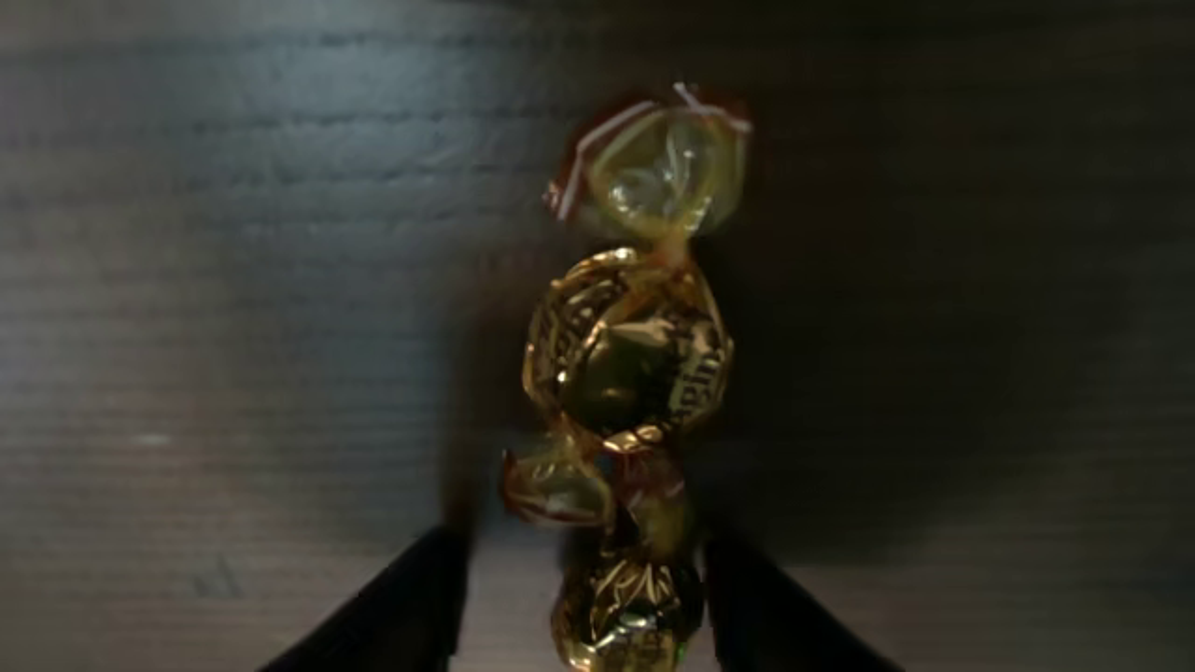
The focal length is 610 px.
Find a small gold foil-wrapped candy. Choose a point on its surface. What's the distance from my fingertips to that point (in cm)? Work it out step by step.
Where the fingertips would meet: pixel (596, 529), depth ≈ 9.9 cm
Small gold foil-wrapped candy: pixel (628, 348), depth ≈ 6.7 cm
Ahead = object depth − fingertip depth = 6.7 − 9.9 = -3.2 cm
Right of the fingertips ≈ 0.3 cm
Down from the fingertips ≈ -3.0 cm
Distance = √(ahead² + right² + down²) = √((-3.2)² + 0.3² + (-3.0)²) = 4.4 cm
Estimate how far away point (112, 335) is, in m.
0.079
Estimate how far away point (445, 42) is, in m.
0.062
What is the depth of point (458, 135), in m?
0.066
